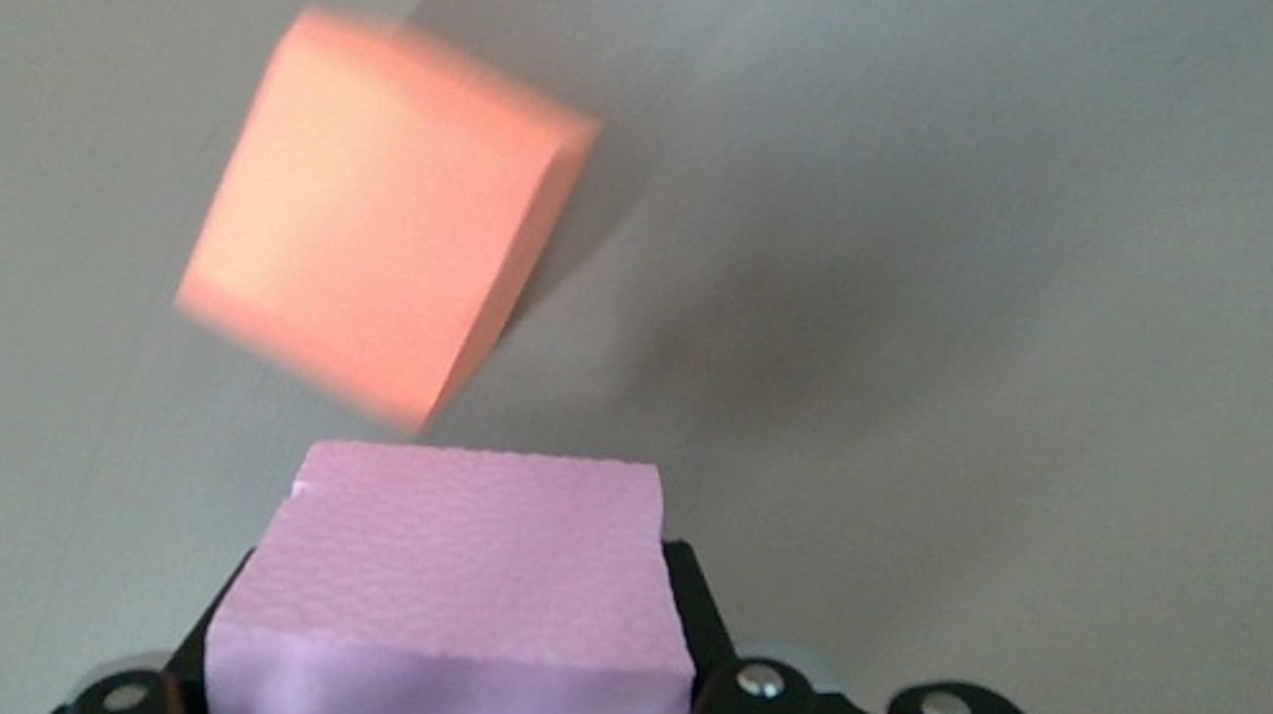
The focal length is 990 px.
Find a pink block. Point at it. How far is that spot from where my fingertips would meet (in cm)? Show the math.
Where the fingertips would meet: at (472, 582), depth ≈ 16.4 cm
Pink block: at (447, 638), depth ≈ 11.2 cm
Forward = object depth - fingertip depth = 11.2 - 16.4 = -5.2 cm
Right of the fingertips ≈ 0.1 cm
Down from the fingertips ≈ -1.2 cm
Straight-line distance = sqrt(forward^2 + right^2 + down^2) = sqrt((-5.2)^2 + 0.1^2 + (-1.2)^2) = 5.3 cm
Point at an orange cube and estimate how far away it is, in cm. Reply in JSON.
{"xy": [396, 182], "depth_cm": 19.3}
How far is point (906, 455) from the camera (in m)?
0.239
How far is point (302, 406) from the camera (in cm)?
27.2
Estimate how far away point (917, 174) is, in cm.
22.8
